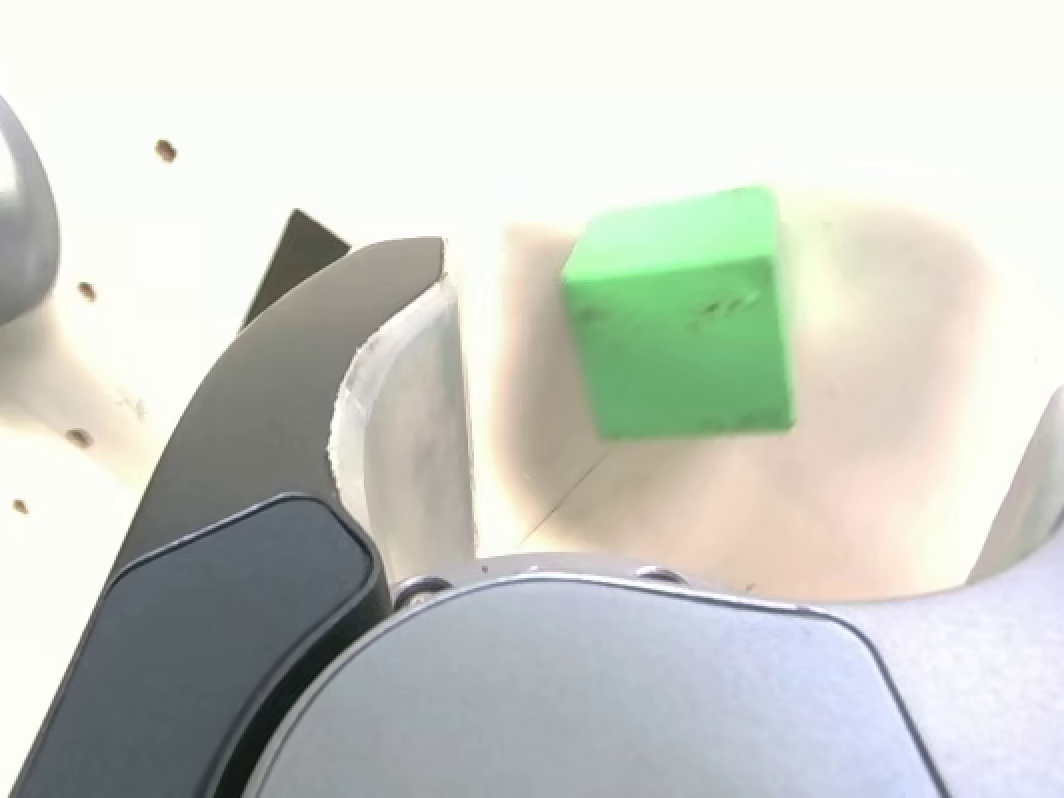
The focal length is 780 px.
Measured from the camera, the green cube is fifteen centimetres away.
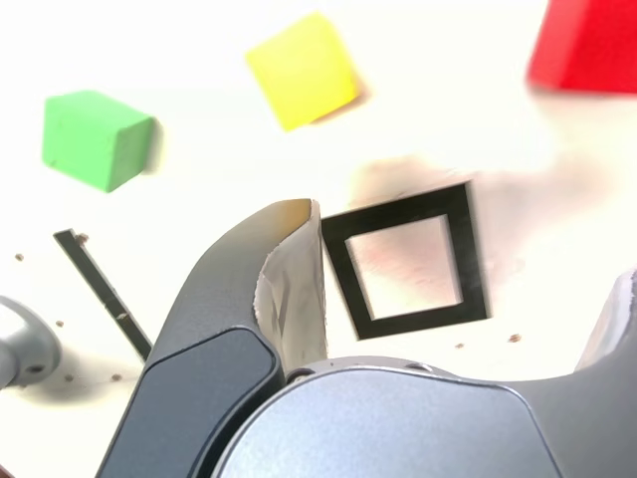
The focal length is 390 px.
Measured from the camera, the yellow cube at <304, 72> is seventeen centimetres away.
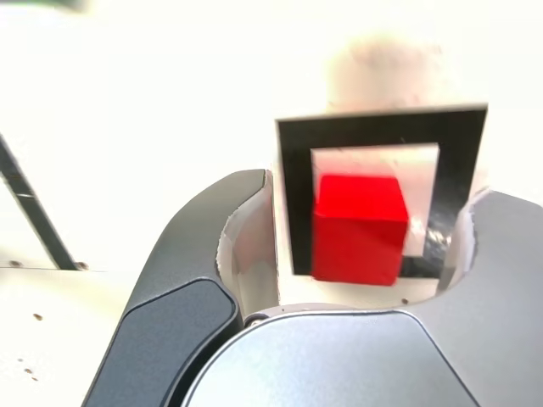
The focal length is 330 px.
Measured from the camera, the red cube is fourteen centimetres away.
